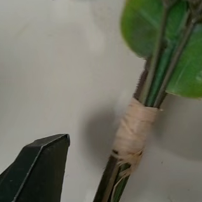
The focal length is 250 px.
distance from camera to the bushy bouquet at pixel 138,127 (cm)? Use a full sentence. Along the camera's viewing axis, the bushy bouquet at pixel 138,127 is 9.9 cm out.
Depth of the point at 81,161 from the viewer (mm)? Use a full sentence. The z-distance from the camera to the point at 81,161 is 124 mm.
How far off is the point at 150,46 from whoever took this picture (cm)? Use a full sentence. From where the picture was taken, the point at 150,46 is about 9.4 cm away.
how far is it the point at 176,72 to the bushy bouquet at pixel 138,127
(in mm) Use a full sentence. A straight line from the point at 176,72 to the bushy bouquet at pixel 138,127 would be 26 mm long.
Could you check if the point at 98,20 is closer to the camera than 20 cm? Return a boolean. True
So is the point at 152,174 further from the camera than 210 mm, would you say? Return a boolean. False
